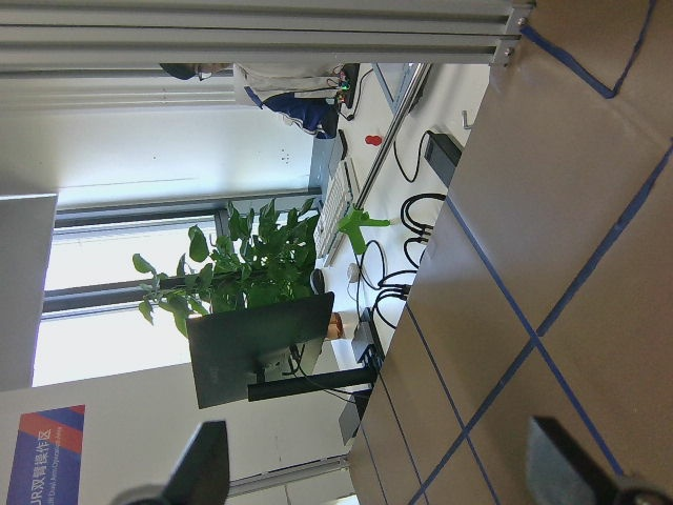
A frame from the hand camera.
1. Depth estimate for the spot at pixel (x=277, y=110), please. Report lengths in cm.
I'd estimate 165.8 cm.
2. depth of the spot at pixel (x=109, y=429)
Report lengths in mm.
2425 mm, roughly.
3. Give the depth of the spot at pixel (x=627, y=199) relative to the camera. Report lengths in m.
Somewhere near 0.403 m.
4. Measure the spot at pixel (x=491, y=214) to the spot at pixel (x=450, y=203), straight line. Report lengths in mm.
Estimated: 93 mm.
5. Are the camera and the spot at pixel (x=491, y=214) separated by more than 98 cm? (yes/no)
No.
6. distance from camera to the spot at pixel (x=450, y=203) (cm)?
Its depth is about 67.3 cm.
